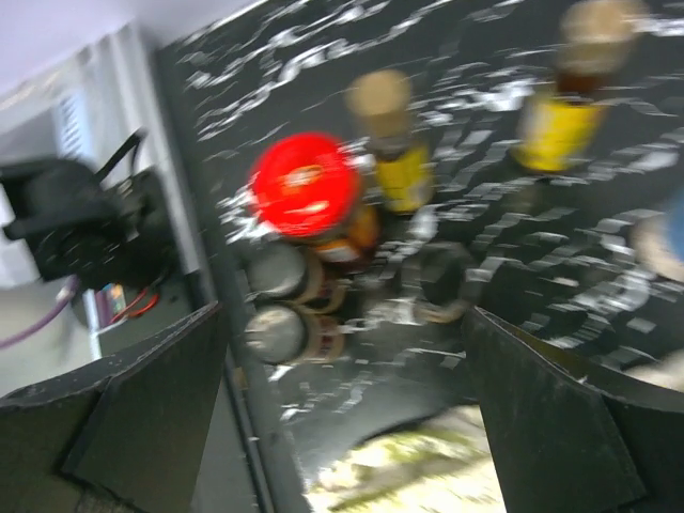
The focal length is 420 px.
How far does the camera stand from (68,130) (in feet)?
1.616

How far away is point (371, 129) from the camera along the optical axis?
0.247m

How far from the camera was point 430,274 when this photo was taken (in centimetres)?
35.4

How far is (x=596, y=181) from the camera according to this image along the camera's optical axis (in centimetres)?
34.0

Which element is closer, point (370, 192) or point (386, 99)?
point (386, 99)

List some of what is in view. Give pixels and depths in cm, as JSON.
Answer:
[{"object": "red-capped jar", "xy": [306, 184], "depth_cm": 24.8}]

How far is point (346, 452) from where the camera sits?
33.9 centimetres

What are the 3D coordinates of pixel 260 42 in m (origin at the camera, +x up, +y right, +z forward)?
(0.240, -0.094, 0.456)

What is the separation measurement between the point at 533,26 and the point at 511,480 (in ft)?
1.353

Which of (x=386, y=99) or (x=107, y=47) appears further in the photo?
(x=107, y=47)

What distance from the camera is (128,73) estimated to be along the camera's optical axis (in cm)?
49.1

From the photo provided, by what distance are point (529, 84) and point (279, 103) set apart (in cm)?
24.1

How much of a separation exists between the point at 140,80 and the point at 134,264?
0.256m

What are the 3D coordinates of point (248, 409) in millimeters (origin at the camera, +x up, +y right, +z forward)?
(-131, -86, 367)

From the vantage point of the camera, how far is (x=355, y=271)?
36.6 centimetres

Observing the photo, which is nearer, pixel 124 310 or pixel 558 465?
pixel 558 465

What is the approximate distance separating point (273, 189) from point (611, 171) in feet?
0.907

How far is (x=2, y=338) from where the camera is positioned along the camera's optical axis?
44.4cm
